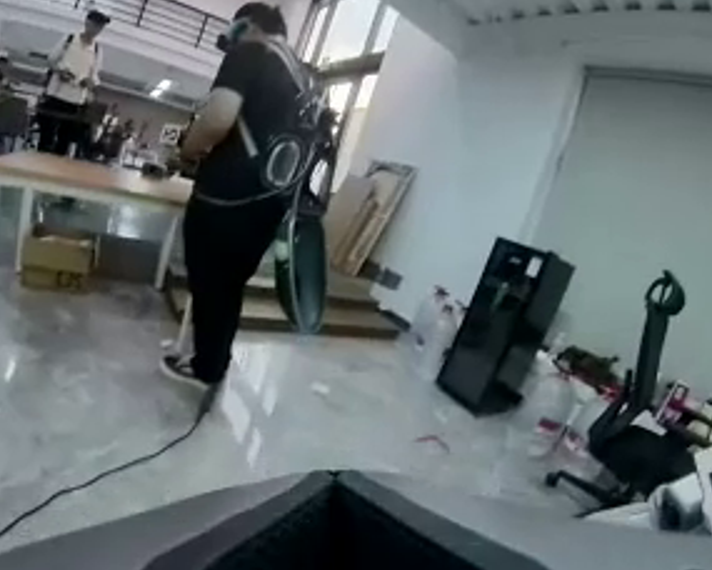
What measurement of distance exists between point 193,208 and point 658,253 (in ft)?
9.010

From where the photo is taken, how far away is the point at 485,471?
5.563 ft

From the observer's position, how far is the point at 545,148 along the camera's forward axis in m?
2.651

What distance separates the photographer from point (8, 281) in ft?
5.597

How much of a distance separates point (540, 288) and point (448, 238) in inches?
50.17

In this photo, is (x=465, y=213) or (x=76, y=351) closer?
(x=76, y=351)

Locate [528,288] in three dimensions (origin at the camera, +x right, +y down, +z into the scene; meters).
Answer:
(0.998, 0.021, 2.104)

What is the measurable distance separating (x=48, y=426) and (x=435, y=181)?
3.326 m

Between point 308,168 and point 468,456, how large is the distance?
5.098 ft

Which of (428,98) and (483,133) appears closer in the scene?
(483,133)

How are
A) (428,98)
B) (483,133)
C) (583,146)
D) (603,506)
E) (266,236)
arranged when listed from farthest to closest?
(428,98)
(483,133)
(583,146)
(603,506)
(266,236)

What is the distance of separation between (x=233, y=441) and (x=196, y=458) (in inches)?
7.34

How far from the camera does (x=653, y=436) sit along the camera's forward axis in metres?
1.483

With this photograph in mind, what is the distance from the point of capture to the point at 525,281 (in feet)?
6.963

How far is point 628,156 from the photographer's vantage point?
234.6cm

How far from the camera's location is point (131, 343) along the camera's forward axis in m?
1.673

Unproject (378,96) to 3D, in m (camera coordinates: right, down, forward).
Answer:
(0.279, -2.196, 4.145)

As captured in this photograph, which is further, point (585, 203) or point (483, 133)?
point (483, 133)

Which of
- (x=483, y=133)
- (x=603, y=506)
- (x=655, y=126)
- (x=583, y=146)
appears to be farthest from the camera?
(x=483, y=133)

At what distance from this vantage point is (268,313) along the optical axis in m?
2.462

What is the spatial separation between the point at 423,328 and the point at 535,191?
134.6 centimetres

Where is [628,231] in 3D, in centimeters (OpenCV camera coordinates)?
(188.5, -37.1, 232.4)

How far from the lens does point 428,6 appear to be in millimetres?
2862
